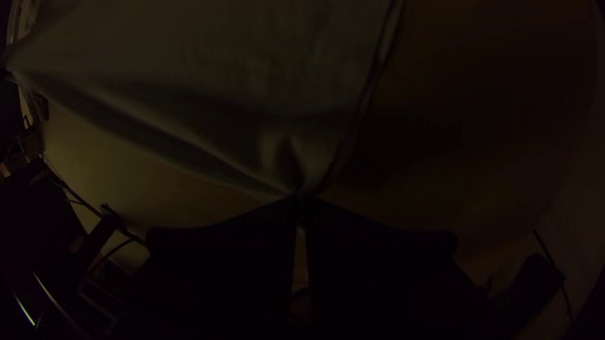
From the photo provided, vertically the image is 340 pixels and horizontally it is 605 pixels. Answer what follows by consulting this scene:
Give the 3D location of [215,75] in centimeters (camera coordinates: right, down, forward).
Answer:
(-4.9, -3.9, 11.3)

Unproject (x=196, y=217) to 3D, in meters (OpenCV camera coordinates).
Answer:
(-0.095, 0.067, 0.171)

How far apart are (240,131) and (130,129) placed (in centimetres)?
11.5

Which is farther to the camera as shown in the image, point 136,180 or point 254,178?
point 136,180

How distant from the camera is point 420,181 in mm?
127

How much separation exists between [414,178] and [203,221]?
0.175m

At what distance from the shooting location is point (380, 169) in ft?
0.417

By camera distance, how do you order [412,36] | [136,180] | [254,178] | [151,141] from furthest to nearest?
[136,180], [151,141], [254,178], [412,36]

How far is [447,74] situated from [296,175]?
0.101 metres

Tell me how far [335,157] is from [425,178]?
68 mm

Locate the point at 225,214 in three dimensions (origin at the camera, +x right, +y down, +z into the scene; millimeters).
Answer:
(-62, 58, 162)

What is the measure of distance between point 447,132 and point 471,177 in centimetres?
5.0

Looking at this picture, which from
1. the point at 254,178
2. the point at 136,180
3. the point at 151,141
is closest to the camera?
the point at 254,178

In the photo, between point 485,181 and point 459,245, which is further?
point 459,245

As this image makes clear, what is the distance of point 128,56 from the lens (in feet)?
0.360

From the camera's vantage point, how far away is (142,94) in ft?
0.401

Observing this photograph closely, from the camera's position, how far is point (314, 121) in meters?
0.100

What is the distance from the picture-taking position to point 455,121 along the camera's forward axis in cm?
10.6

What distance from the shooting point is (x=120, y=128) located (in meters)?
0.139

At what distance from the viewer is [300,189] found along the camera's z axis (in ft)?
0.379

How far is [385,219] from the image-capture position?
146mm

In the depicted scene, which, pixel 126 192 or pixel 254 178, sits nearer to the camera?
pixel 254 178
